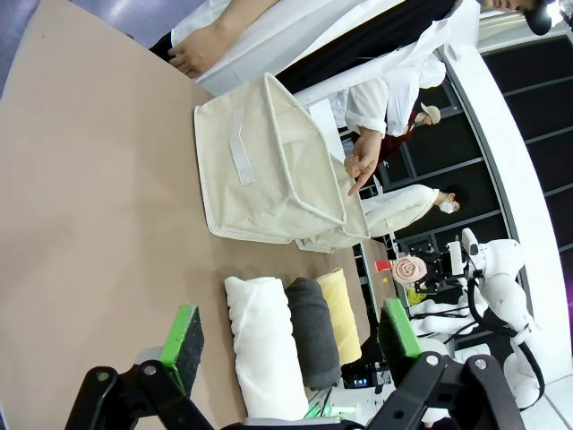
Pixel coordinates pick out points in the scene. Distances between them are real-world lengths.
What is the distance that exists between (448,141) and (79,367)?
168.36 inches

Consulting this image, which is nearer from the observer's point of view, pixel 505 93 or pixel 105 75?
pixel 105 75

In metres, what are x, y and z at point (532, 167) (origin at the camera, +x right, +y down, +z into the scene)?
(3.031, -0.645, 3.137)

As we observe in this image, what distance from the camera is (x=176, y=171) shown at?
1.364ft

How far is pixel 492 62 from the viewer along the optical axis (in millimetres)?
3329

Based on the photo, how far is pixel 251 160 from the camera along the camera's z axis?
430mm

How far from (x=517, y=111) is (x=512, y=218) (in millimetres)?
1373

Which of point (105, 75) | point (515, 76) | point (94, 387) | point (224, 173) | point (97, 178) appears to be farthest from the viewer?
point (515, 76)

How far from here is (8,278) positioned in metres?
0.18

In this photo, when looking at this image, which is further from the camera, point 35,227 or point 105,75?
point 105,75

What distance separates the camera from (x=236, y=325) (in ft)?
1.33

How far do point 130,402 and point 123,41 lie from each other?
1.470ft

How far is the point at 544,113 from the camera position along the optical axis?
3046mm

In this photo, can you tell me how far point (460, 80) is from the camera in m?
3.53

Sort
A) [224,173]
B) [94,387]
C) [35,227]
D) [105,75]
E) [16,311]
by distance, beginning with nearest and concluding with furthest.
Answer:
1. [94,387]
2. [16,311]
3. [35,227]
4. [105,75]
5. [224,173]

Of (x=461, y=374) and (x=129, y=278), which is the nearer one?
(x=461, y=374)

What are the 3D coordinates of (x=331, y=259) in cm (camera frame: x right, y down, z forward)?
(13.4, 11.3, 93.4)

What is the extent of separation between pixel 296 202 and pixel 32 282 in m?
0.32

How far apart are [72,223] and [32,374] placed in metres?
0.14

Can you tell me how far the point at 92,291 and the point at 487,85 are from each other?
14.976ft

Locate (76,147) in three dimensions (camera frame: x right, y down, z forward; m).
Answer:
(-0.209, -0.073, 0.272)

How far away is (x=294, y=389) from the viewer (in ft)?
1.28

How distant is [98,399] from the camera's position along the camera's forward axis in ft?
0.24
